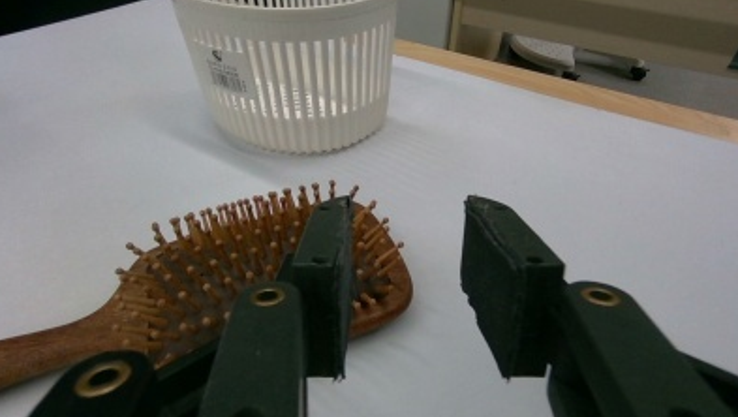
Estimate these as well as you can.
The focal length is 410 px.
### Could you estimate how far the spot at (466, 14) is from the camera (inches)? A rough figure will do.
The z-distance from the camera to the spot at (466, 14) is 55in.

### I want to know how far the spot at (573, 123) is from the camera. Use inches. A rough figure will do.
Relative to the camera, the spot at (573, 123) sits at a depth of 13in.

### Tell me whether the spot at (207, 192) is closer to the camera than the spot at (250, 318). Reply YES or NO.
NO

